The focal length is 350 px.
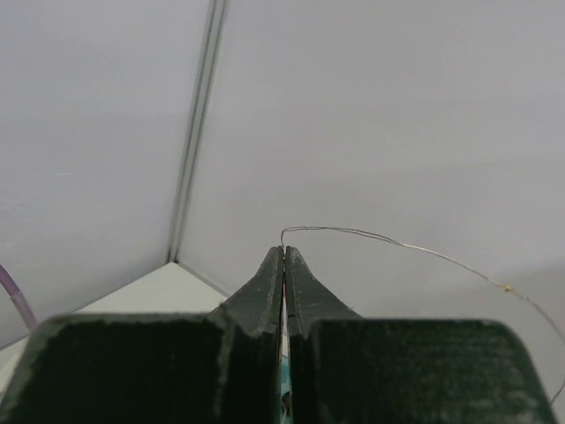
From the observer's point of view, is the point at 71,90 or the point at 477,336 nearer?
the point at 477,336

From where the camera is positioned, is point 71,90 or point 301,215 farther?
point 301,215

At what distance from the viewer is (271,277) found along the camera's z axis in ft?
0.339

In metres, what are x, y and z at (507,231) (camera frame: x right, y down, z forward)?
(0.401, 0.032, 0.622)

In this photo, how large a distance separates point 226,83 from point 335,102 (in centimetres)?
28.3

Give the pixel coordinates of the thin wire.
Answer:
(400, 243)

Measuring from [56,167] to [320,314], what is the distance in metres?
0.723

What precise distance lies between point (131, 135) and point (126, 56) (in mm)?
164

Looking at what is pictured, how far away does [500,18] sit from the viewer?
550 mm

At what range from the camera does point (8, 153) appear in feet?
1.841

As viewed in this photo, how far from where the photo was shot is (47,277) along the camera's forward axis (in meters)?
0.733

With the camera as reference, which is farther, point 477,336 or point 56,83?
point 56,83

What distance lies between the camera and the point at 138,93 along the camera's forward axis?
0.715 m

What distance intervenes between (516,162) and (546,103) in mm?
100

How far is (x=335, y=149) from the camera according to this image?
2.418ft

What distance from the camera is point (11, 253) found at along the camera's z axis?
25.35 inches

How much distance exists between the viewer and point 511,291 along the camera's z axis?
24.96 inches

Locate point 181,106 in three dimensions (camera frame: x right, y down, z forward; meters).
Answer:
(-0.255, -0.261, 0.834)
